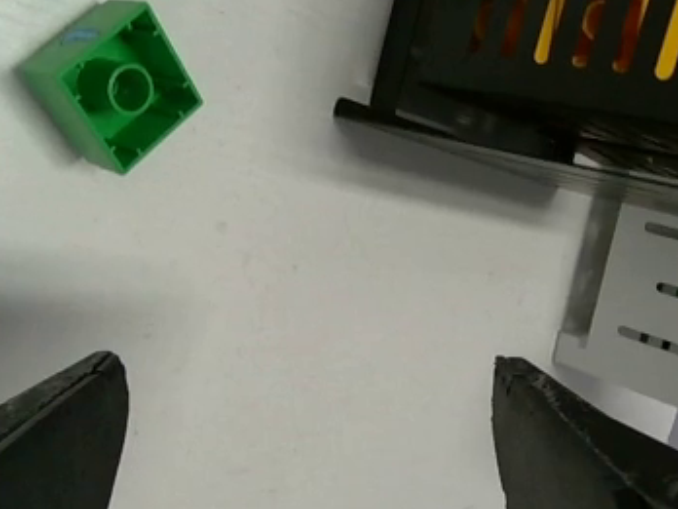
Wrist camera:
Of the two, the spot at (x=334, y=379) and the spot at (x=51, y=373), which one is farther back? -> The spot at (x=334, y=379) is farther.
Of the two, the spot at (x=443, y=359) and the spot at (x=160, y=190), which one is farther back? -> The spot at (x=443, y=359) is farther.
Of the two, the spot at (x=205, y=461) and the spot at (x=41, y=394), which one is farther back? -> The spot at (x=205, y=461) is farther.
